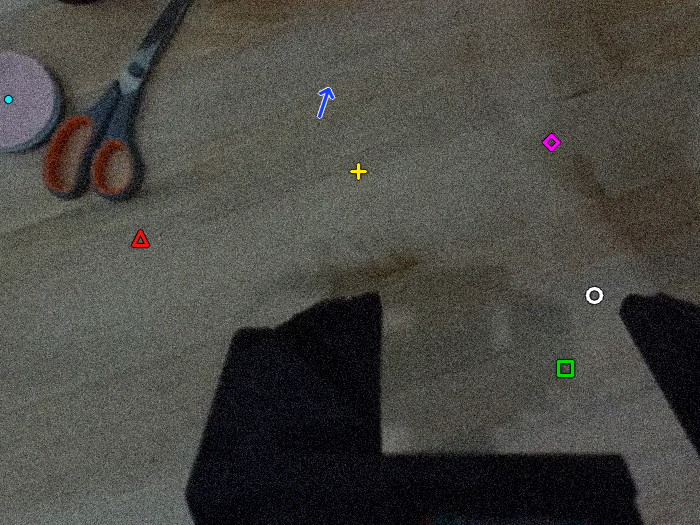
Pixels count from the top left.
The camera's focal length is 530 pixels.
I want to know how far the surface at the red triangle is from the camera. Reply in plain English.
About 44.5 centimeters.

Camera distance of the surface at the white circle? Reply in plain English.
Approximately 41.9 centimeters.

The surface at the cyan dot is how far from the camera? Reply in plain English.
About 45.4 centimeters.

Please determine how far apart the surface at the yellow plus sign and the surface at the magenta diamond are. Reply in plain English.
Looks like 16.3 centimeters.

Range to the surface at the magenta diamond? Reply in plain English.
Roughly 43.4 centimeters from the viewpoint.

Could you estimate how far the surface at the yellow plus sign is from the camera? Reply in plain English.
About 44.1 centimeters.

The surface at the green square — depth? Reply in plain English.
Approximately 41.4 centimeters.

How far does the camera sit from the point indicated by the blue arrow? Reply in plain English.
45.0 centimeters.

